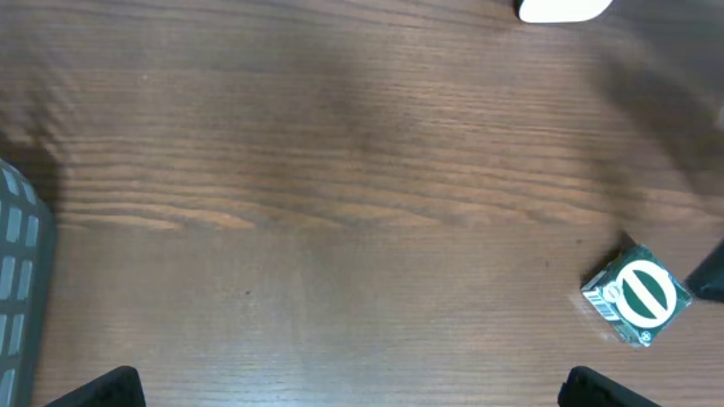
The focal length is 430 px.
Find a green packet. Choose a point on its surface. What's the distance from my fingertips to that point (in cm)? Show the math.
Where the fingertips would meet: at (344, 394), depth ≈ 9.5 cm
Green packet: at (635, 294), depth ≈ 36.2 cm
Ahead = object depth − fingertip depth = 36.2 − 9.5 = 26.7 cm
Right of the fingertips ≈ 24.3 cm
Down from the fingertips ≈ 1.1 cm
Total distance = √(ahead² + right² + down²) = √(26.7² + 24.3² + 1.1²) = 36.1 cm
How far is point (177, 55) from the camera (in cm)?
38.9
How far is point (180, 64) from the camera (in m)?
0.388
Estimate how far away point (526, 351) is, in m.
0.372
